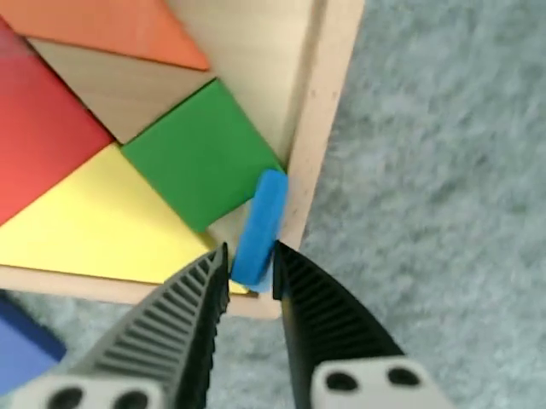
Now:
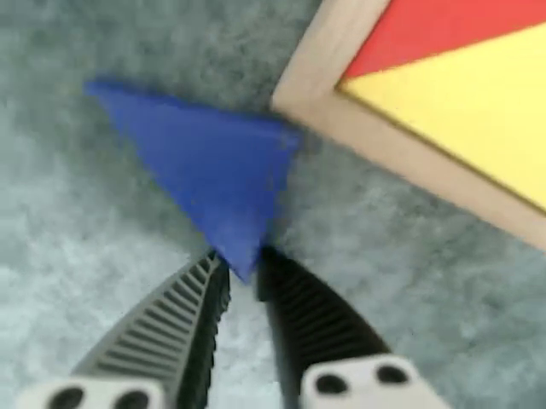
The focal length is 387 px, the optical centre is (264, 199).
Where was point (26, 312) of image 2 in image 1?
out of view
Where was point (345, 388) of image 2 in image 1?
on the gripper
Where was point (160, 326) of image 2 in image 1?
on the gripper
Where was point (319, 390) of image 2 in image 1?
on the gripper
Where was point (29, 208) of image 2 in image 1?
out of view
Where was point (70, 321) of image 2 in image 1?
out of view
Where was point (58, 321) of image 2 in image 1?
out of view
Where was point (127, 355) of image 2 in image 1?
on the gripper
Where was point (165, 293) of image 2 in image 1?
on the gripper
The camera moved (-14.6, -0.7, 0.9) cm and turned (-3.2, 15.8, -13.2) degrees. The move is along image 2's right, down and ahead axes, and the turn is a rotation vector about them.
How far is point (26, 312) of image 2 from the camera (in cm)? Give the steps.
In image 1: out of view, so can't triangulate
Depth ≈ 12.9 cm
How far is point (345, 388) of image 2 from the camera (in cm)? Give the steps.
In image 1: it moves with the camera, so can't triangulate
Depth ≈ 7.1 cm
